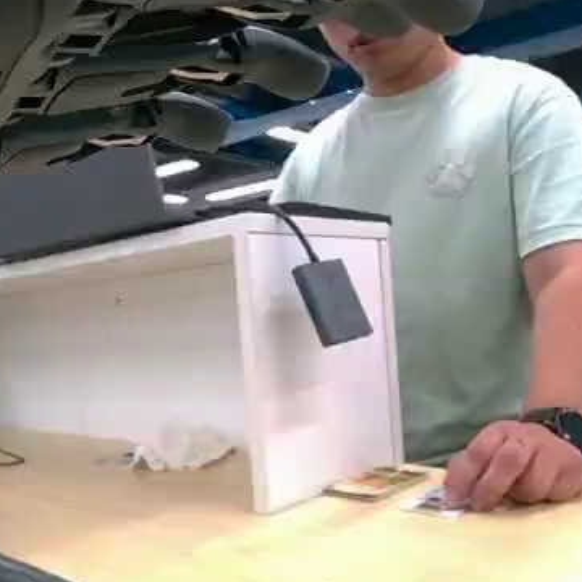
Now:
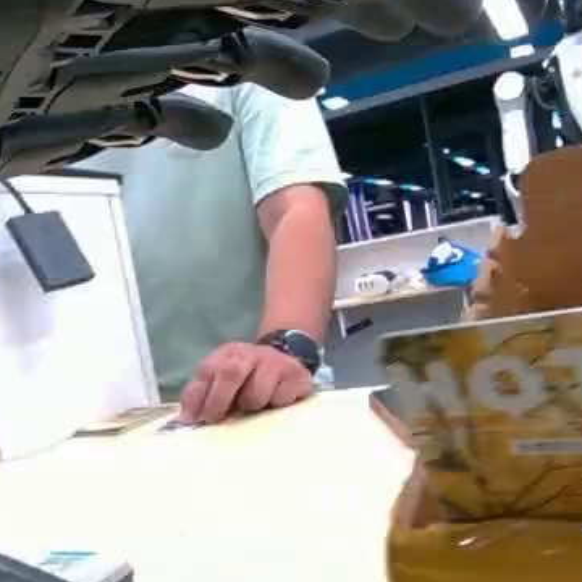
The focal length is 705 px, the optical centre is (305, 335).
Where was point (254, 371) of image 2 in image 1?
[533, 459]
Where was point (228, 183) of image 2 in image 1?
[491, 230]
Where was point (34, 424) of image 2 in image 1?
[290, 479]
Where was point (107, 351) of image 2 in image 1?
[363, 405]
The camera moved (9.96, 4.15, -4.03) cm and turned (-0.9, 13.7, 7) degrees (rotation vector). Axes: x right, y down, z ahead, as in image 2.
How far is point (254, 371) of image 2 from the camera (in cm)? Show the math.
Same point in image 1: (533, 459)
Lens distortion: small
With the camera's turn undone = (533, 459) rotated by (0.9, -13.7, -7) degrees = (369, 425)
Disparity in x = 369 - 254 = 115 px
Pixels from centre = 369 - 305 = 64 px
Depth = (focal length * move right - pixels from centre * move ahead) / disparity = (705 * 9.96 - 64 * (-4.03)) / 115 = (7021.8 - (-257.92)) / 115 = 7279.72 / 115 = 63.3 cm
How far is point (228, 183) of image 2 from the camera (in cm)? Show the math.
Same point in image 1: (491, 230)
Lens distortion: small
With the camera's turn undone = (491, 230) rotated by (0.9, -13.7, -7) degrees = (305, 211)
Disparity in x = 305 - 228 = 77 px
Pixels from centre = 305 - 305 = 0 px
Depth = (focal length * move right - pixels from centre * move ahead) / disparity = (705 * 9.96 - 0 * (-4.03)) / 77 = (7021.8 - 0) / 77 = 7021.8 / 77 = 91.2 cm
